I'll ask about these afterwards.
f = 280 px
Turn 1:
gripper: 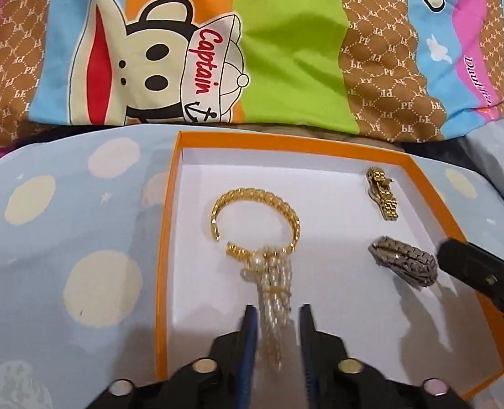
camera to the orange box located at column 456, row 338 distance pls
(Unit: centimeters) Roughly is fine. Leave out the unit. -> 14
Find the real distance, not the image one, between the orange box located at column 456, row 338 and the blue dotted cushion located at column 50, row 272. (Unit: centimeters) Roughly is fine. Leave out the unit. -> 28
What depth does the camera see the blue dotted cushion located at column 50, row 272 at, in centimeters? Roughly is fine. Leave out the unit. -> 14
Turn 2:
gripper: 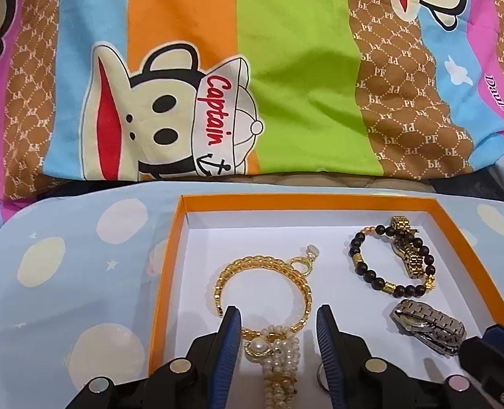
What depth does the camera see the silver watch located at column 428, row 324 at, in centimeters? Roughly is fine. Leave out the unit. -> 13
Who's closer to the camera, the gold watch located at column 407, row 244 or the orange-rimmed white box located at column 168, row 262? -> orange-rimmed white box
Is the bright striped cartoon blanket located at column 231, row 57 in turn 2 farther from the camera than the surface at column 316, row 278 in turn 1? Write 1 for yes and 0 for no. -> 1
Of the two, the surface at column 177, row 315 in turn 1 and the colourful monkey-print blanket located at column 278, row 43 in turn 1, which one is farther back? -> colourful monkey-print blanket located at column 278, row 43 in turn 1
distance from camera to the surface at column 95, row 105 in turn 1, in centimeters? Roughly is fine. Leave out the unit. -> 27
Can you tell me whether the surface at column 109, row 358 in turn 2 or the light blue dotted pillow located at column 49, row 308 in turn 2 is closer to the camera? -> surface at column 109, row 358 in turn 2
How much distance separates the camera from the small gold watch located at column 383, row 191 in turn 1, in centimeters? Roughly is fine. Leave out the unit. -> 22
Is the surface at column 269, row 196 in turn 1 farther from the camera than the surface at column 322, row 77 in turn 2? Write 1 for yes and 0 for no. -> 0
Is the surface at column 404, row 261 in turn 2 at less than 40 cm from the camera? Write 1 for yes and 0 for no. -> 1
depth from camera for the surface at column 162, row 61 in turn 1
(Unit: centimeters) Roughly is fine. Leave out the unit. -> 27
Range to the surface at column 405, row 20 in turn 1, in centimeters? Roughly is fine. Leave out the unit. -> 33
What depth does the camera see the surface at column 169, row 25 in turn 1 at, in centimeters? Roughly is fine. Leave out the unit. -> 27
